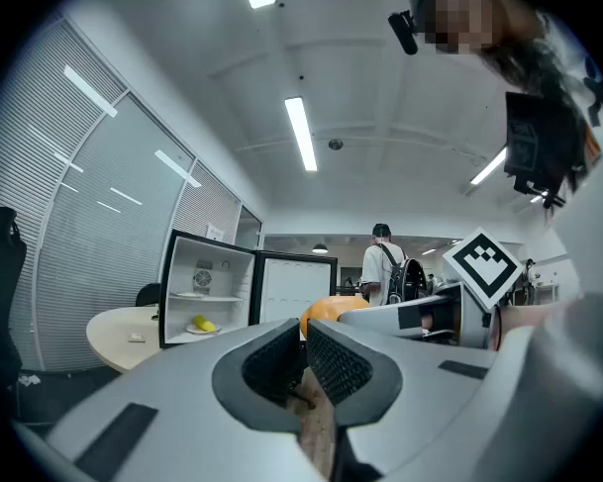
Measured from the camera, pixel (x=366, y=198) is 109 in away.
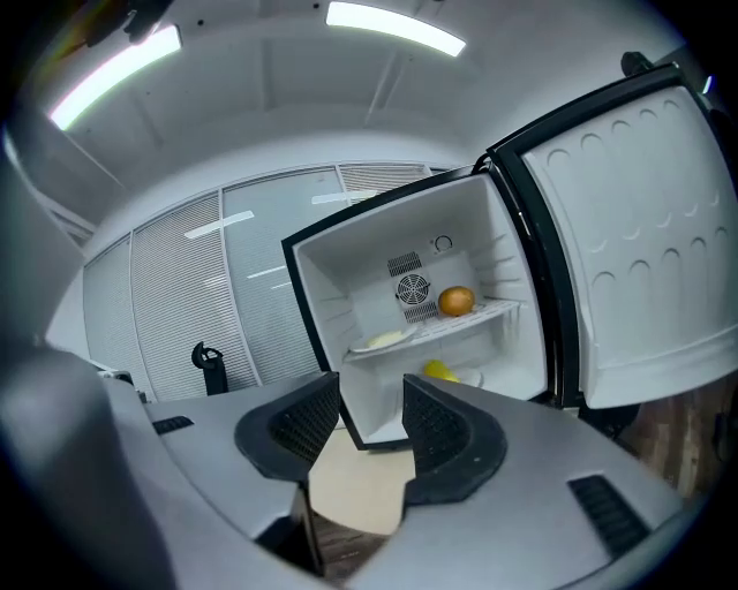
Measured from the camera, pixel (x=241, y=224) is 45 in away.
